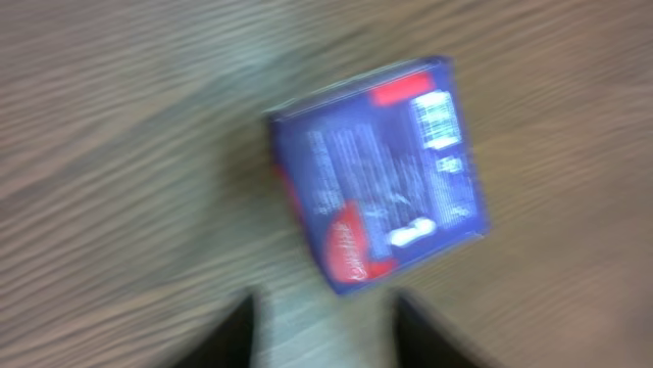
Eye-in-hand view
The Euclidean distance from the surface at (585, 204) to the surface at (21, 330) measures 19 inches.
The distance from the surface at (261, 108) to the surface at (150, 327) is 7 inches.
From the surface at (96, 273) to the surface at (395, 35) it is 11 inches.
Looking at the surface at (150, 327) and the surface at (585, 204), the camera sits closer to the surface at (150, 327).
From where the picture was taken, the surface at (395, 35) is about 10 inches away.
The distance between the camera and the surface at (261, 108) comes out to 9 inches.
